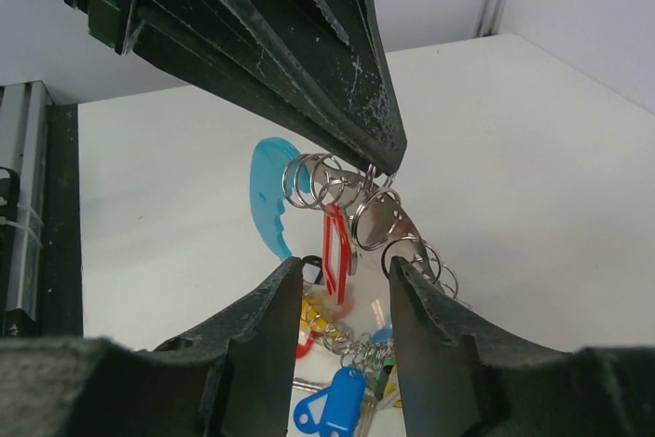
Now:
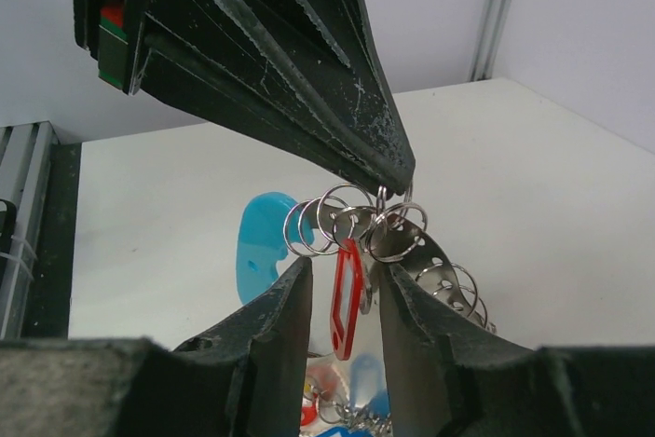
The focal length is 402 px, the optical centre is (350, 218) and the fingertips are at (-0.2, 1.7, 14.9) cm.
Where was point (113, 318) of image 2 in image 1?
[125, 285]
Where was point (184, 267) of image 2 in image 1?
[191, 234]
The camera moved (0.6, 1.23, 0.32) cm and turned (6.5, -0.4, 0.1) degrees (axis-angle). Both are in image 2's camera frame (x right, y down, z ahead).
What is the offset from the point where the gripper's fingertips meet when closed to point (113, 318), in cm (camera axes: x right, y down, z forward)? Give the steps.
In image 1: (125, 285)
Lens distortion: small
Corrected for the turn = (125, 285) rotated by (-6.5, 0.4, -0.1) degrees = (123, 333)
Shift in y = 333 - 318 = 15 px
Pixels from centre = 333 - 218 = 115 px
Depth = (focal length × move down - pixels from centre × move ahead) / shift = (402 × 1.23 - 115 × 0.32) / 15 = (494.46 - 36.8) / 15 = 457.66 / 15 = 30.5 cm
Right of the camera ≈ -18.2 cm
Down from the camera ≈ 7.6 cm
Offset = (right, down, depth) - fingertips = (-18.2, 7.6, 30.5) - (-0.2, 1.7, 14.9) = (-18.0, 5.9, 15.6) cm
Between the fingers? no
